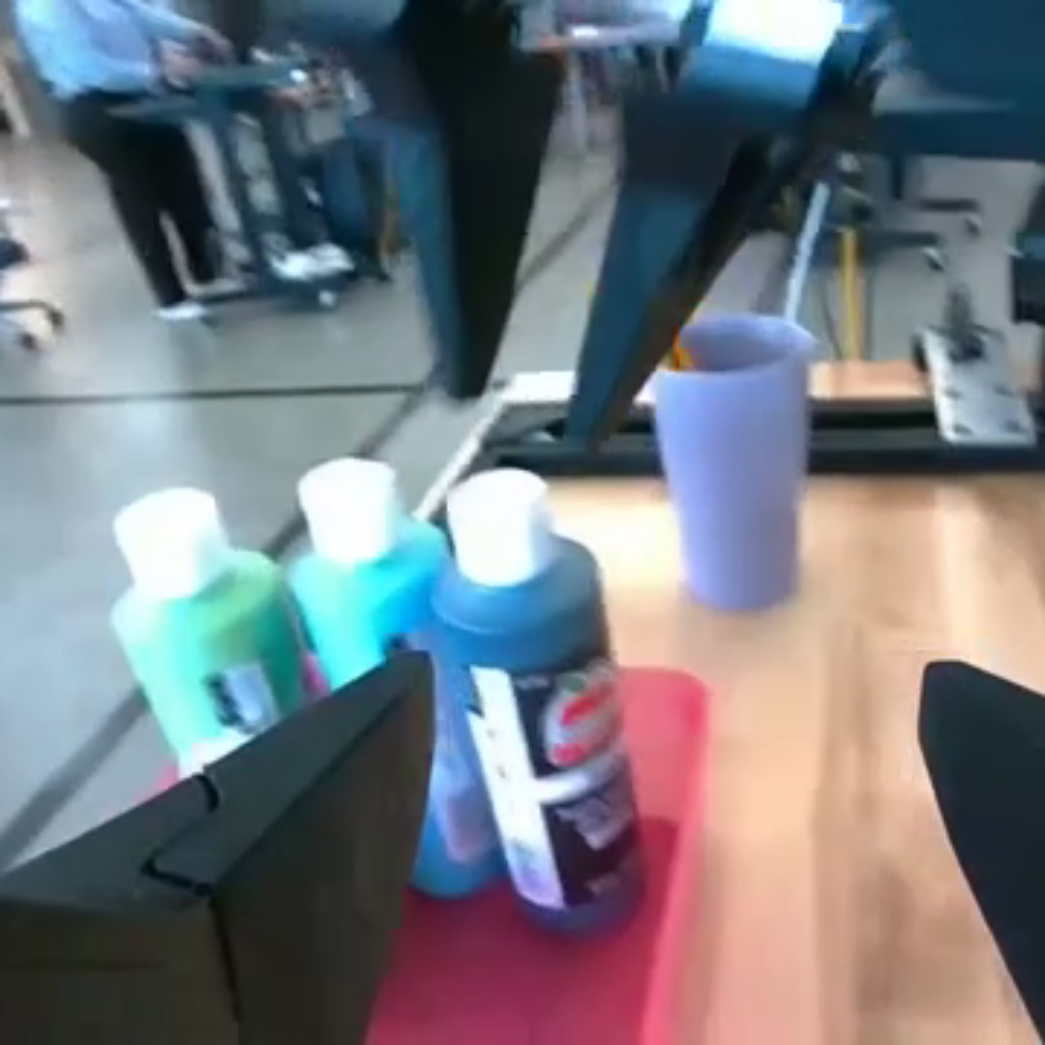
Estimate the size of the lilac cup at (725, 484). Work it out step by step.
Physical size ≈ 14.5 cm
Edge pixels: (718, 607), (737, 314)
Size in the image = √((737 − 718)² + (607 − 314)²) = 294 px
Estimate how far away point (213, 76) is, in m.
3.58
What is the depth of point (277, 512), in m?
2.52
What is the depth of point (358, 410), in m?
3.05
